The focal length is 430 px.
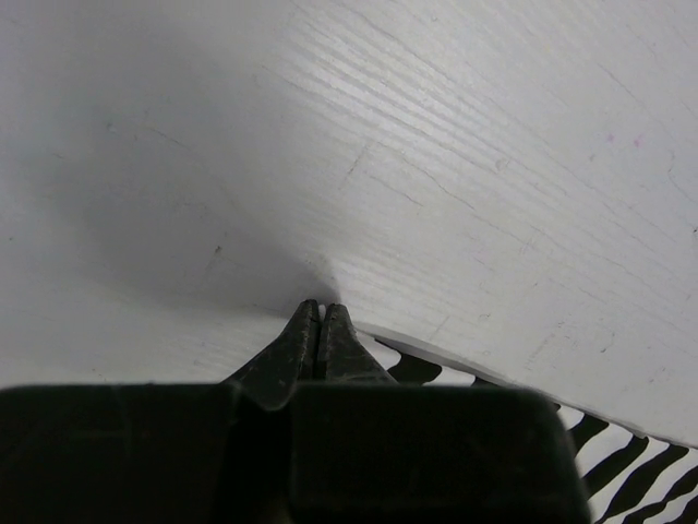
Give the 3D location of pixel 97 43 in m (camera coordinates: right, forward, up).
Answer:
(-0.058, 0.101, 0.053)

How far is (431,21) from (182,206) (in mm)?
85

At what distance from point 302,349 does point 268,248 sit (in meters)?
0.046

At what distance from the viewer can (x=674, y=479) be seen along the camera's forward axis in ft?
0.848

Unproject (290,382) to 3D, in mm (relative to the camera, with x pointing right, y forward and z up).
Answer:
(-9, 81, -22)

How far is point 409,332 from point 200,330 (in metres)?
0.076

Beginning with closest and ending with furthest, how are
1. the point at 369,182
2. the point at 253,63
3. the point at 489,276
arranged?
the point at 253,63
the point at 369,182
the point at 489,276

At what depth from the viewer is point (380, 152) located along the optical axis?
12.6 cm

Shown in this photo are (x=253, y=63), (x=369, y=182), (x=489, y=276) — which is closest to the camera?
(x=253, y=63)

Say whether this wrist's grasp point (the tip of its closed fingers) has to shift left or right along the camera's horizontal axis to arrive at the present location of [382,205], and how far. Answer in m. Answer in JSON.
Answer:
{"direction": "right", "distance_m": 0.018}

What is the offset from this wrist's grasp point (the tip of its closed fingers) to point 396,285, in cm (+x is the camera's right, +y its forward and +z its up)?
(2.5, 0.2, 1.0)

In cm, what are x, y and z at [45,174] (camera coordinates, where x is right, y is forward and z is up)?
(-7.9, 11.3, 2.5)

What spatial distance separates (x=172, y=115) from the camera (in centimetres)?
11.1

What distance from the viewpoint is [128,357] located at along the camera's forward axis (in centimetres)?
14.7

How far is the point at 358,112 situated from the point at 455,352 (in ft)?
0.336

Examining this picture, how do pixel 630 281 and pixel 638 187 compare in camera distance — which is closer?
pixel 638 187

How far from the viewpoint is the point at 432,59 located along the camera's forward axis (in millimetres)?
116

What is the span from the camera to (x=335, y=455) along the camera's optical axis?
3.2 centimetres

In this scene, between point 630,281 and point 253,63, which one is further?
point 630,281

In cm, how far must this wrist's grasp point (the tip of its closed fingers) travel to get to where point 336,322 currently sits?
2.8

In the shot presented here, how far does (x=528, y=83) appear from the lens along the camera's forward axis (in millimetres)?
123

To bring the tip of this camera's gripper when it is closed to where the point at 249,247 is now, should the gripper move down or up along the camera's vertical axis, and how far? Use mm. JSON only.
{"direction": "up", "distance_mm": 23}

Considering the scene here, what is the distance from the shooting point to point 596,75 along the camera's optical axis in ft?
0.413

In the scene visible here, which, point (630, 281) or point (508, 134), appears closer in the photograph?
point (508, 134)

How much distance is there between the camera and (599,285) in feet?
0.552

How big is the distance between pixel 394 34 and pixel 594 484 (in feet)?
0.868
